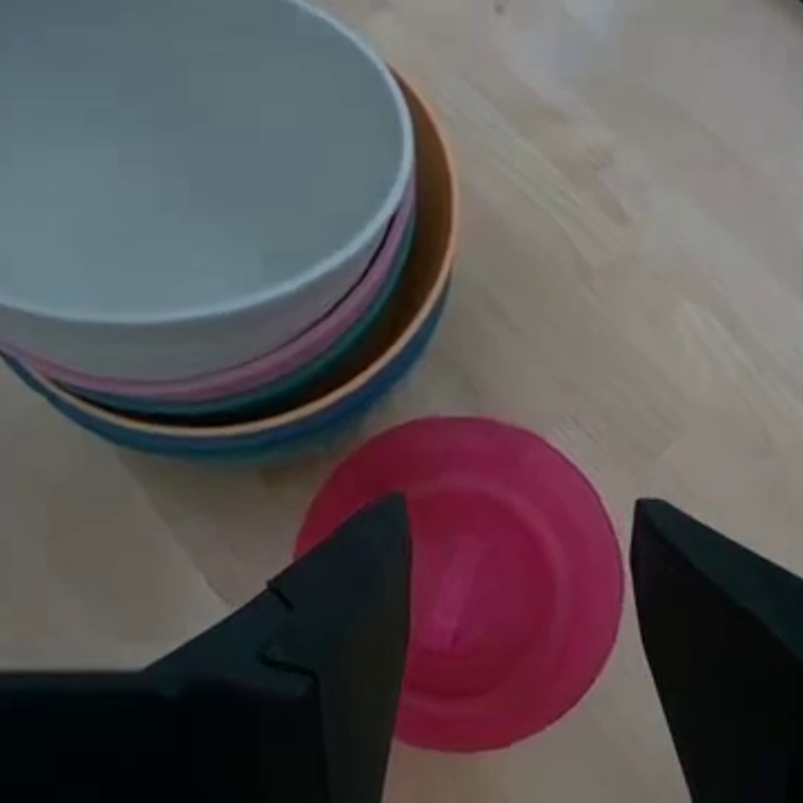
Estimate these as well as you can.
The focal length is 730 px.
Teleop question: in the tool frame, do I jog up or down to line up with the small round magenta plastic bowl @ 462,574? Move down.
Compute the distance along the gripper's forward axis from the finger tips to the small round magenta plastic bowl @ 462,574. About 16.1 cm, forward only.
